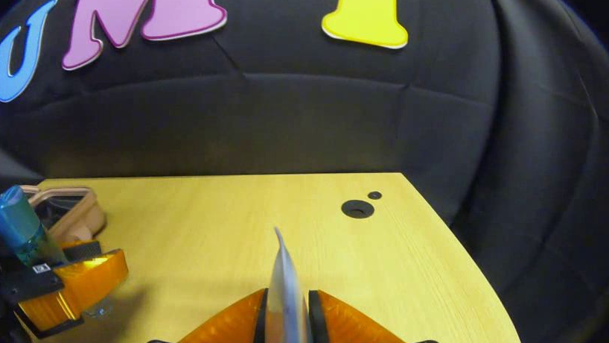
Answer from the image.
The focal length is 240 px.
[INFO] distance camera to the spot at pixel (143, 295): 198mm
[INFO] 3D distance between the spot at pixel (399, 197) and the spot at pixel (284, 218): 223mm
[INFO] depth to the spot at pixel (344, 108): 426mm
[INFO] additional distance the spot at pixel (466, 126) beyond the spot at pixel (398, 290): 229mm
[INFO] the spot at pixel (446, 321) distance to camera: 173mm
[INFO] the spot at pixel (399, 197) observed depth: 425mm
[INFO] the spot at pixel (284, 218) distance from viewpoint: 362mm
